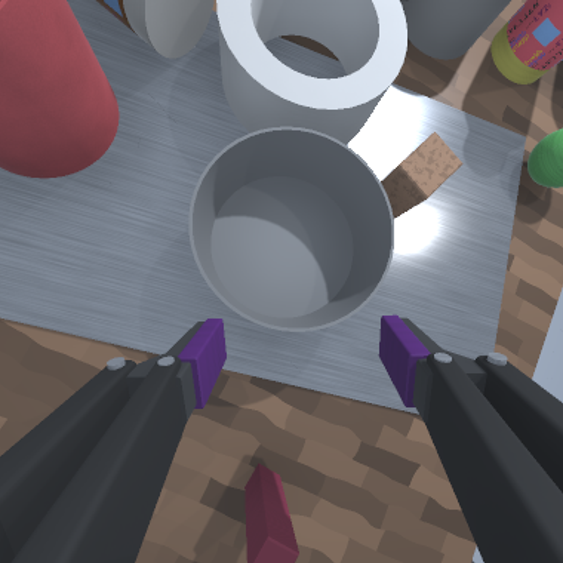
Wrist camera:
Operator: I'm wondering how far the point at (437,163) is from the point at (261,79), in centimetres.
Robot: 10.6
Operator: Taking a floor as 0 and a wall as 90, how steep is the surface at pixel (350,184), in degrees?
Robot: 85
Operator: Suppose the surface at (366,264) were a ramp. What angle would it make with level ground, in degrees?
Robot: 83
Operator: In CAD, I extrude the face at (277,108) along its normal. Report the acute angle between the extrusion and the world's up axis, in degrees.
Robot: 90
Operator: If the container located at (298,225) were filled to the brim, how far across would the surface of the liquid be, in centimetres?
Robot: 10.6
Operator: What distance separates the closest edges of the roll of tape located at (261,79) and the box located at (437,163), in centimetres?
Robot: 3.7
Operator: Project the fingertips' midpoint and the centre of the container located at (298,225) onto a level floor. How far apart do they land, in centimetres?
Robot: 5.6
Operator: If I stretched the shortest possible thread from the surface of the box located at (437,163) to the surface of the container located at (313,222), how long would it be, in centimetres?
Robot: 0.7
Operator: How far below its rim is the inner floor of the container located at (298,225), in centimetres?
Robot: 4.4
